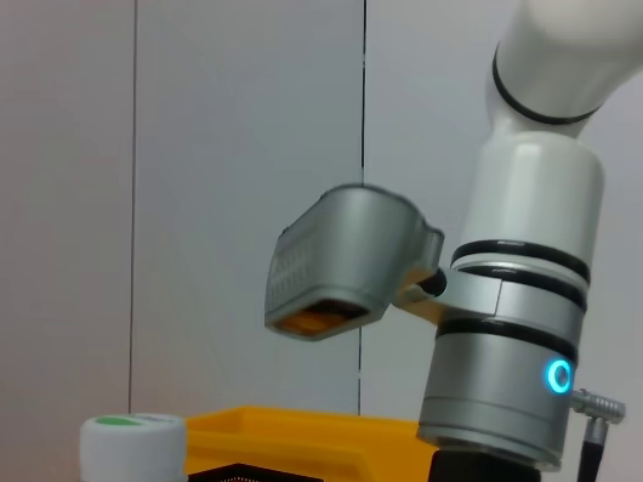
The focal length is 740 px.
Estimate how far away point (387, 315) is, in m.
0.95
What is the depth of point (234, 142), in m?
0.75
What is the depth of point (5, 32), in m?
0.53
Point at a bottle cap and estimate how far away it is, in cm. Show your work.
Location: (127, 449)
Endpoints: (80, 451), (185, 451)
Apparent size = 185 - 80 = 105 px
True size ≈ 3.2 cm
Depth = focal length × true size / apparent size = 740 × 3.2 / 105 = 22.6 cm
